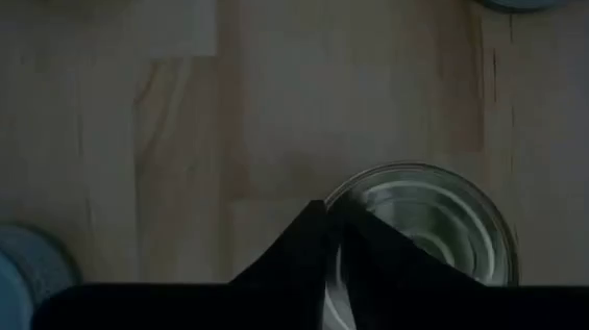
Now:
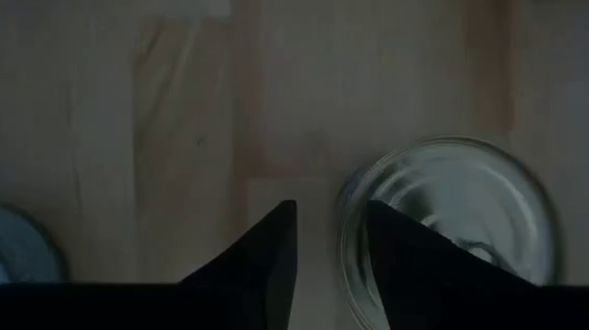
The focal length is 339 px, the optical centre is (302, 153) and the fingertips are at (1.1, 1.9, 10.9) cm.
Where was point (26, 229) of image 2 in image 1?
[45, 248]
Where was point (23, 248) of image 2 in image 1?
[41, 264]
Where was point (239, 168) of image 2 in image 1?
[226, 191]
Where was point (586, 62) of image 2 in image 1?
[561, 81]
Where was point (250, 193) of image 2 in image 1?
[236, 214]
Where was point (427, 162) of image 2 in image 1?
[389, 185]
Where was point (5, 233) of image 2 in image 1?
[27, 252]
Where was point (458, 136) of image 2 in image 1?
[417, 163]
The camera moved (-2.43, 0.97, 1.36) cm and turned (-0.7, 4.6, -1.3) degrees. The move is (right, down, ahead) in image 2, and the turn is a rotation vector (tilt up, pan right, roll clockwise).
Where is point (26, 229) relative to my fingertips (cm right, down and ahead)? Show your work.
Same point in image 1: (45, 248)
Lens distortion: small
Without the rotation = (45, 248) rotated by (0.7, -4.6, 1.3) degrees = (-2, 243)
Parallax in x = -2 - 26 = -28 px
Pixels from centre = -2 - 302 = -304 px
Depth = (focal length * move right - pixels from centre * move ahead) / parallax = (339 * (-2.43) - (-304) * 1.36) / (-28) = (-823.77 - (-413.44)) / (-28) = -410.33 / (-28) = 14.7 cm
Right of the camera = (x - centre x) * depth / focal length = (26 - 302) * 14.7 / 339 = -12.0 cm
Down from the camera = (y - centre y) * depth / focal length = (229 - 153) * 14.7 / 339 = 3.3 cm
From the fingertips = (right, down, depth) - fingertips = (-12.0, 3.3, 14.7) - (1.1, 1.9, 10.9) = (-13.1, 1.4, 3.8) cm
Between the fingers? no
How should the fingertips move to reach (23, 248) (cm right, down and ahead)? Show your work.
Same point in image 1: (41, 264)
Lens distortion: small
Without the rotation = (41, 264) rotated by (0.7, -4.6, 1.3) degrees = (-7, 260)
Parallax in x = -7 - 23 = -30 px
Pixels from centre = -7 - 302 = -309 px
Depth = (focal length * move right - pixels from centre * move ahead) / parallax = (339 * (-2.43) - (-309) * 1.36) / (-30) = (-823.77 - (-420.24)) / (-30) = -403.53 / (-30) = 13.5 cm
Right of the camera ≈ -11.3 cm
Down from the camera ≈ 3.8 cm
From the fingertips = (right, down, depth) - fingertips = (-11.3, 3.8, 13.5) - (1.1, 1.9, 10.9) = (-12.4, 1.9, 2.6) cm
Between the fingers? no
